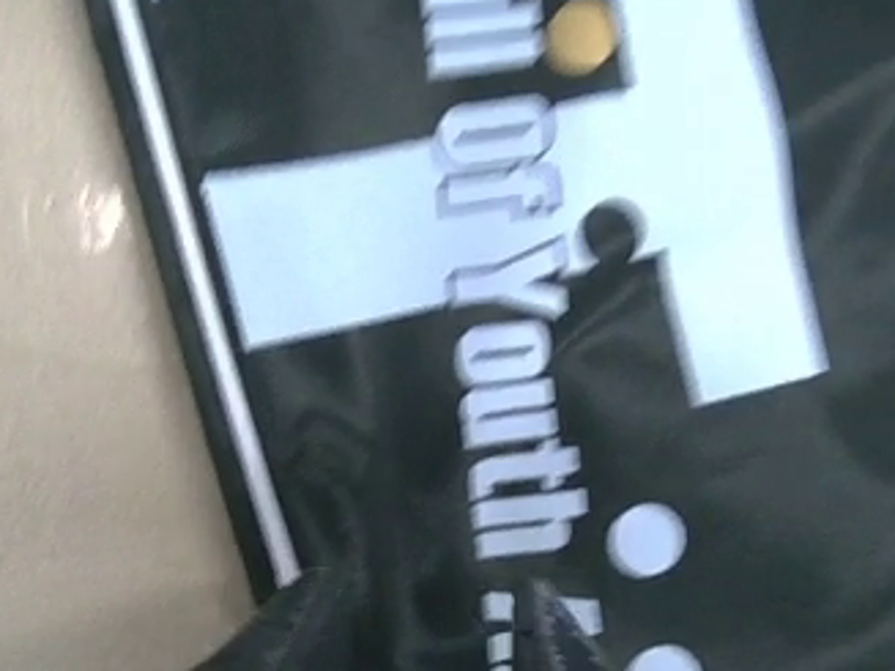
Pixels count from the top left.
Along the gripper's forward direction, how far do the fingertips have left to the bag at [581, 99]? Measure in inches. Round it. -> 3
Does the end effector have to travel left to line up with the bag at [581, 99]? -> no
